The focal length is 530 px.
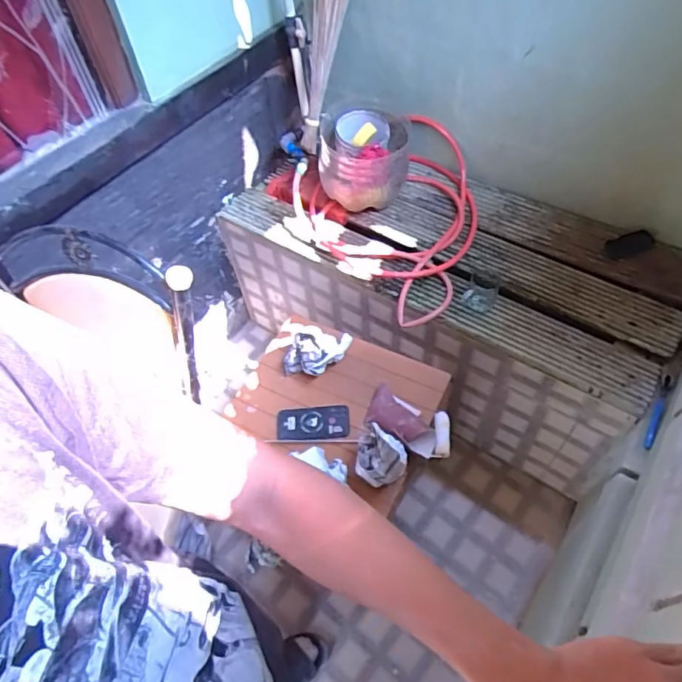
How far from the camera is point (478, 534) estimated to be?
1528 mm

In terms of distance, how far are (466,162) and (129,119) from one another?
895 millimetres

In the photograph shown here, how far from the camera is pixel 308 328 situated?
1312 mm

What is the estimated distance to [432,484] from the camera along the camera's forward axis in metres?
1.61

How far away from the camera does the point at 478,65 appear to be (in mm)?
1357

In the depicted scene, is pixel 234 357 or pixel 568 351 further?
pixel 234 357

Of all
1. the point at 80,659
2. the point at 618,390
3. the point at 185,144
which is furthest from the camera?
the point at 185,144

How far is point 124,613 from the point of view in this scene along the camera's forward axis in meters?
0.31

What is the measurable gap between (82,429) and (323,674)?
134.1 cm

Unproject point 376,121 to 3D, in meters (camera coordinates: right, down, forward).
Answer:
(0.100, -0.610, 1.475)

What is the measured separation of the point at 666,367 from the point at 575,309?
23.5 cm

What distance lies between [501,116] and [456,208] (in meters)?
0.26

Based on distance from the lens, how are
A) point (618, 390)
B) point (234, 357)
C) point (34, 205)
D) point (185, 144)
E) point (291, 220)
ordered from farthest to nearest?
1. point (234, 357)
2. point (291, 220)
3. point (185, 144)
4. point (618, 390)
5. point (34, 205)

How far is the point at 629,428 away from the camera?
1.17 meters

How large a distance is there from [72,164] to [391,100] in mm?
833

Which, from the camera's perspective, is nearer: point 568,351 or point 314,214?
point 568,351

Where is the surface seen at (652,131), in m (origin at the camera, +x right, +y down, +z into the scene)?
(0.736, -0.495, 1.251)

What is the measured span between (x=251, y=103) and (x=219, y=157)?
0.17 m

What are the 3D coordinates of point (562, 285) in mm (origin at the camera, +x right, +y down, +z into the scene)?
(566, -141, 1355)

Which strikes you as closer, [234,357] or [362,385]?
[362,385]

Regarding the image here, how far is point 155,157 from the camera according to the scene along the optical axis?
4.034 feet

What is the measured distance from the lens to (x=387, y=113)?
4.842 feet

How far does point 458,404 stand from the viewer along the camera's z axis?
156.2cm
